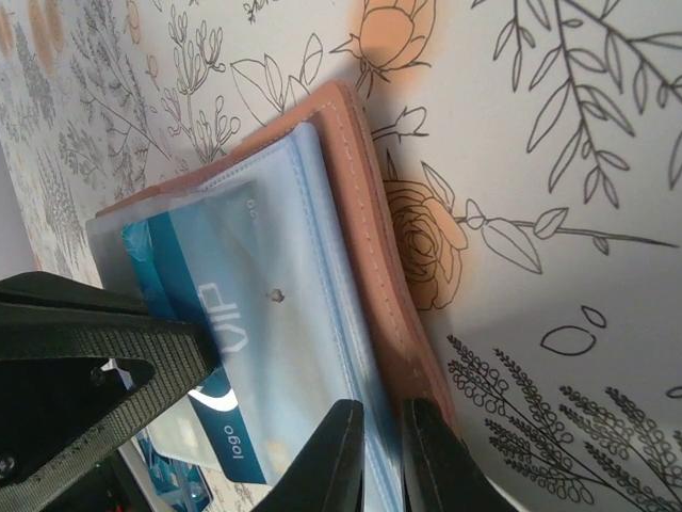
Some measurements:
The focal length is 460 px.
Prompt: which is nearer, point column 54, row 318 or point column 363, row 38
Response: point column 363, row 38

Prompt: Estimate depth: point column 171, row 238. (Unit: inches)
Response: 5.4

Prompt: Compared with point column 112, row 402, is point column 346, row 306 farther from the camera? Write 1 for yes and 0 for no.
Response: 0

Prompt: Point column 612, row 157 — depth? (Unit: inches)
Response: 2.2

